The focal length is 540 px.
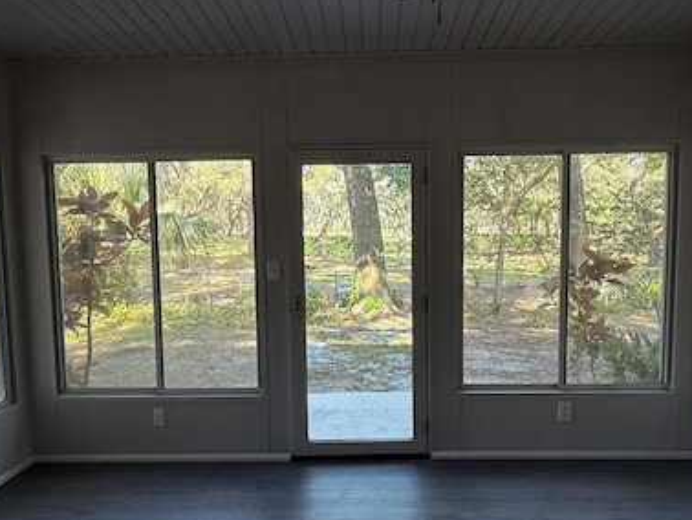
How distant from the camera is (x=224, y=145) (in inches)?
142

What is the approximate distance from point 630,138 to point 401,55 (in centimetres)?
157

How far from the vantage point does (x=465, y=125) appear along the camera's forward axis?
3538 millimetres

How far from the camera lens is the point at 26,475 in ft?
11.8

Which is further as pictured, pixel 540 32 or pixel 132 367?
pixel 132 367

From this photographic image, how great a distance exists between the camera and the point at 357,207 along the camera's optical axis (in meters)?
3.63

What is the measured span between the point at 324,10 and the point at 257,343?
83.7 inches

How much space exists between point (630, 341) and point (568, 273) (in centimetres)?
63

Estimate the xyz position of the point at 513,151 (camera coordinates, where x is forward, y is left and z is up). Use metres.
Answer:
(3.55, -1.11, 0.72)

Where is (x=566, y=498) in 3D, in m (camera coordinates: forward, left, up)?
(3.10, -1.27, -1.36)

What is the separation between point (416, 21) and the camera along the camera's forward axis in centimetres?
297

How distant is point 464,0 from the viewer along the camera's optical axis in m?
2.71

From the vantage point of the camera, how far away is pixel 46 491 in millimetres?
3365

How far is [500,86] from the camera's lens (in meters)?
3.51

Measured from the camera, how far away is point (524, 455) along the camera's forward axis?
12.0 feet

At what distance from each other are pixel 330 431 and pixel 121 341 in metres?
1.55

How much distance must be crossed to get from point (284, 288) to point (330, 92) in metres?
1.33

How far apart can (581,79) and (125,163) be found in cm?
305

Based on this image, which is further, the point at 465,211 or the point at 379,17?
the point at 465,211

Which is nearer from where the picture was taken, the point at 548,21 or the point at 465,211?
the point at 548,21

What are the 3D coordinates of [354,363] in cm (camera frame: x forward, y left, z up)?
(372, -6, -70)
